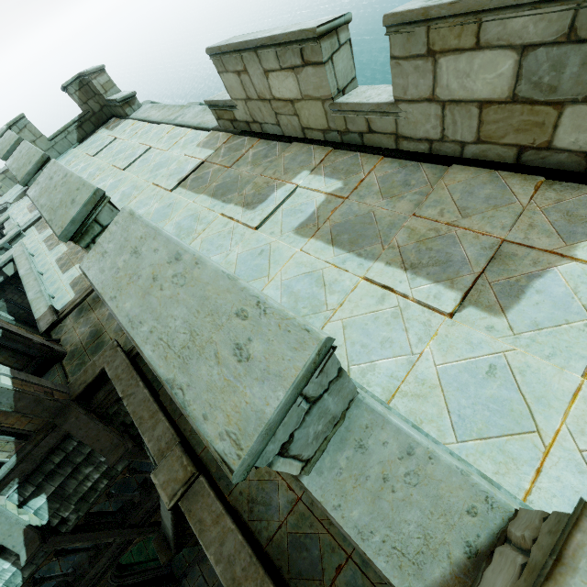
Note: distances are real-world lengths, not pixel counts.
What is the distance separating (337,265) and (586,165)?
233 cm

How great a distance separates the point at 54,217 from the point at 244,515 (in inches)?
262

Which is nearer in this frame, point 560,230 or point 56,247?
point 560,230

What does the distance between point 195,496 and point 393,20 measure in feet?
27.2

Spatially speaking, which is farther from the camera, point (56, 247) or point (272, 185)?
point (56, 247)

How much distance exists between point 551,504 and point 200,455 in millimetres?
7552

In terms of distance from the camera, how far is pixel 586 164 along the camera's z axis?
2568 millimetres

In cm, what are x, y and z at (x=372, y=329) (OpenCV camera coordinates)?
(70, 32, 258)

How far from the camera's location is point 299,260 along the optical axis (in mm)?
3322

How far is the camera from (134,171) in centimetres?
682

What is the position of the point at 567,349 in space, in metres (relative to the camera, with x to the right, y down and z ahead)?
(1.88, 0.39, 2.01)

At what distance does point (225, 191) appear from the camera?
15.8 feet

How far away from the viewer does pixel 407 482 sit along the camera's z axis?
4.80 ft

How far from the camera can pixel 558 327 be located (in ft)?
6.89

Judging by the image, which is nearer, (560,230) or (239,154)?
(560,230)

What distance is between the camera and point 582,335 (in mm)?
2025

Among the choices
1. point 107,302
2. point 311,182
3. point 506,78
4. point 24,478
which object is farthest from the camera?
point 24,478

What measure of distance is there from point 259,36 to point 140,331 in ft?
14.2

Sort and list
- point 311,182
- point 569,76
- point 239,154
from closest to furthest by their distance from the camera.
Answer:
point 569,76, point 311,182, point 239,154

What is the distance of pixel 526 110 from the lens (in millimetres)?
2562

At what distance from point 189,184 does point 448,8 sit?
442cm

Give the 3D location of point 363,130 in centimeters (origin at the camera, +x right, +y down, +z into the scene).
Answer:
(92, -214, 385)

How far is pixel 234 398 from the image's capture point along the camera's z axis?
120cm
